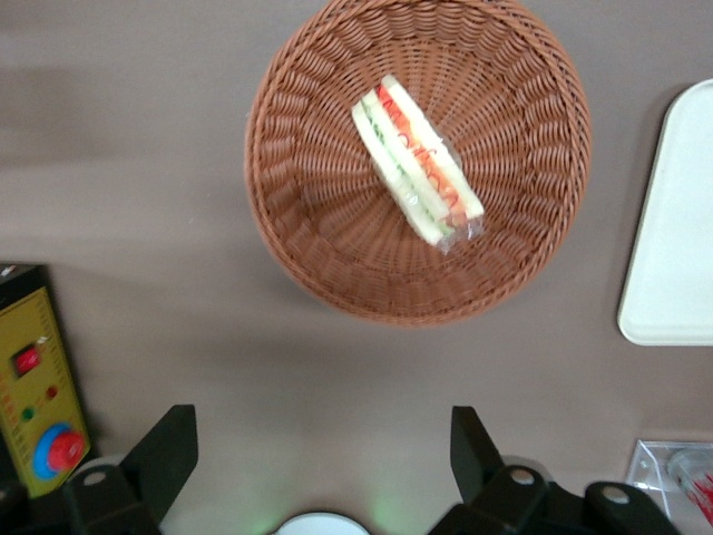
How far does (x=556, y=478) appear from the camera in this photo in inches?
22.14

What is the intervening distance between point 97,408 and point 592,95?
66.1 centimetres

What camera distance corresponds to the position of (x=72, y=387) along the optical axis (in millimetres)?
518

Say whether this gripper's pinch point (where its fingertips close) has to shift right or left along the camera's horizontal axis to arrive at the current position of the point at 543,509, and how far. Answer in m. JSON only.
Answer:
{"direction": "right", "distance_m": 0.053}

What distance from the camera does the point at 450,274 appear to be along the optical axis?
17.35 inches

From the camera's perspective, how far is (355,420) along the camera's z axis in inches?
21.28

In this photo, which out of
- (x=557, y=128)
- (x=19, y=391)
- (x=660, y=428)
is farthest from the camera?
(x=660, y=428)

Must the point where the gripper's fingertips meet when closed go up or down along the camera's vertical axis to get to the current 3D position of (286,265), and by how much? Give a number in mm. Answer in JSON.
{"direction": "up", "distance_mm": 59}

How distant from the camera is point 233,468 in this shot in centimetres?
58.0

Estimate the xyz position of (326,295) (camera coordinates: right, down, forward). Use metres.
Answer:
(-0.031, 0.022, 0.416)

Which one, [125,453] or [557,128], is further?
[125,453]

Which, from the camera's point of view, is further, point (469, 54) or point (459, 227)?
point (469, 54)

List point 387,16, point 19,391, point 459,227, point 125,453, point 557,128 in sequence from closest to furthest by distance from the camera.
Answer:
point 459,227
point 387,16
point 557,128
point 19,391
point 125,453

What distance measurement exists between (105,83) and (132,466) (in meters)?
0.412

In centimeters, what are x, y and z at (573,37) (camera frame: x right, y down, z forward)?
(18.6, -20.5, 37.3)

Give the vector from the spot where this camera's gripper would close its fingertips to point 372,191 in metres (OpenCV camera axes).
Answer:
(0.025, -0.131, 0.252)

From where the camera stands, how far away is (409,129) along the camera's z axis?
335 mm

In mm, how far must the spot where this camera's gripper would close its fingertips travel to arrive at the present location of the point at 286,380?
375

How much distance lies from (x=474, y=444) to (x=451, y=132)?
1.063 feet

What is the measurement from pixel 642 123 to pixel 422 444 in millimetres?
428

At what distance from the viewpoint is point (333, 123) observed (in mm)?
393

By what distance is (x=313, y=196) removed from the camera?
42.1cm

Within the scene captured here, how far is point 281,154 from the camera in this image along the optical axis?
39.3 cm

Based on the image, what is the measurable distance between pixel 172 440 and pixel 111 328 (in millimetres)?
444

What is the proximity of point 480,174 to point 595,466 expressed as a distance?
0.417 metres

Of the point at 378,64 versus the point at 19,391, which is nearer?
the point at 378,64

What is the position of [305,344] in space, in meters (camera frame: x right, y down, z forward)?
(-0.062, 0.083, 0.502)
